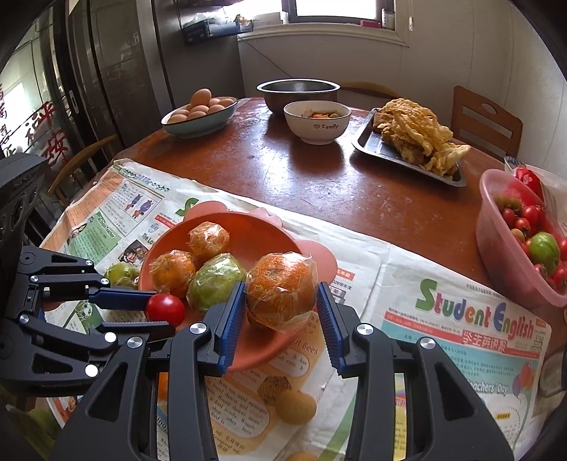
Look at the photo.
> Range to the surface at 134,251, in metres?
0.217 m.
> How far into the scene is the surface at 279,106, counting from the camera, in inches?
Close to 15.9 in.
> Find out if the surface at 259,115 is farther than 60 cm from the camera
no
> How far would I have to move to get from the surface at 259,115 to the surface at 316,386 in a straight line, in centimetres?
The distance is about 52.7 cm.
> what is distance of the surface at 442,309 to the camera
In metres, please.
I'd say 0.148 m.
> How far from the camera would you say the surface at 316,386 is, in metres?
0.127 m or so.
